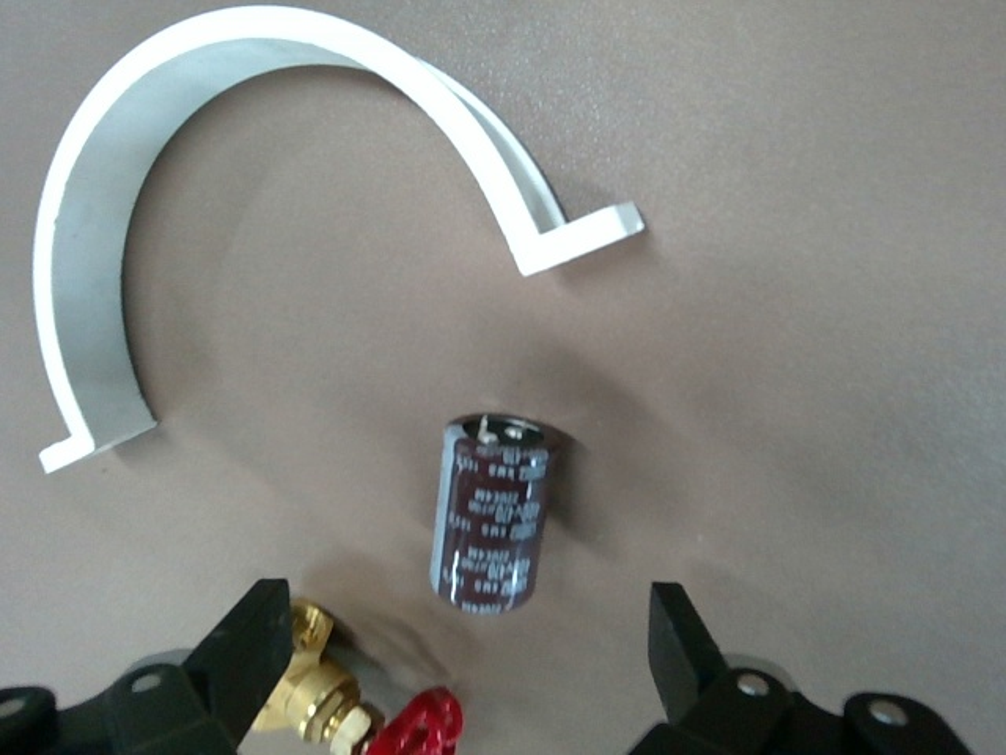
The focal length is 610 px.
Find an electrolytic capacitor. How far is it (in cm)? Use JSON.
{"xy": [492, 510], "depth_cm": 15.3}
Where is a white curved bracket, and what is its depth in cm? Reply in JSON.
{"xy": [110, 205], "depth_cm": 18.3}
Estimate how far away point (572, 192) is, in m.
0.15
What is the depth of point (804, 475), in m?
0.16
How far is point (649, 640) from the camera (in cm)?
15.0
